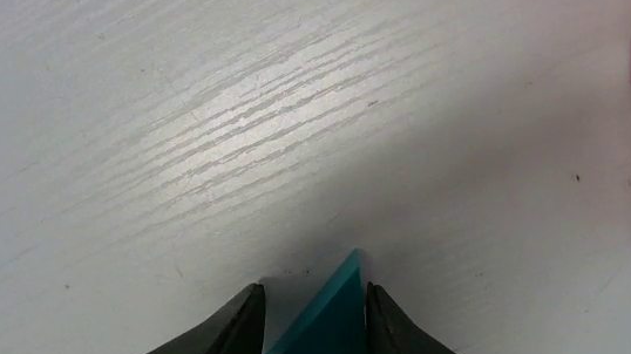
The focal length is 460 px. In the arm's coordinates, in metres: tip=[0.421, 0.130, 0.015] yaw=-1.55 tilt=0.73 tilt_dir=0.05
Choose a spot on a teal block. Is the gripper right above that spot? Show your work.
Teal block: pixel (320, 351)
Spot straight below the gripper: (316, 297)
Offset right in the picture: about 0.003 m
Offset up in the picture: about -0.012 m
Picture right, in the arm's axes = (cos(yaw), sin(yaw)) = (cos(-1.55), sin(-1.55)) = (0.021, -1.000)
Picture up, in the arm's axes = (-sin(yaw), cos(yaw)) = (1.000, 0.021)
Move = offset right * picture right + offset up * picture up = 0.003 * (0.021, -1.000) + (-0.012) * (1.000, 0.021) = (-0.012, -0.003) m
New position = tip + move = (0.421, 0.130) + (-0.012, -0.003) = (0.409, 0.127) m
Distance to move = sqrt((-0.012)^2 + (-0.003)^2) = 0.012 m
Lined up (within 0.02 m)? 0.012 < 0.02, so yes
